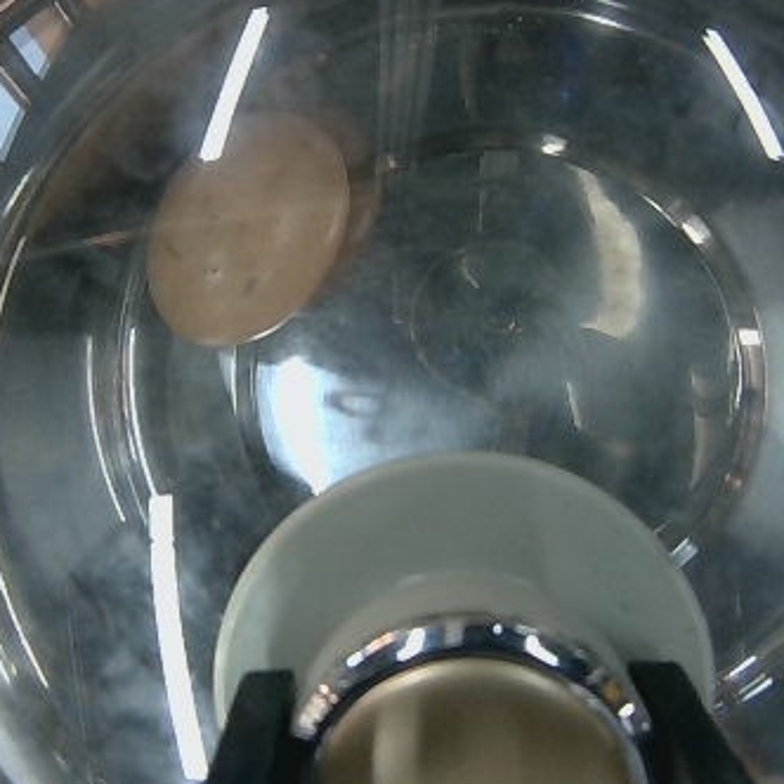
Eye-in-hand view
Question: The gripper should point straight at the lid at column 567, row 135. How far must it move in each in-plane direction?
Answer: right by 3.2 cm, up by 9.4 cm

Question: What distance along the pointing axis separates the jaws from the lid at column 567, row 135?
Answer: around 10.3 cm

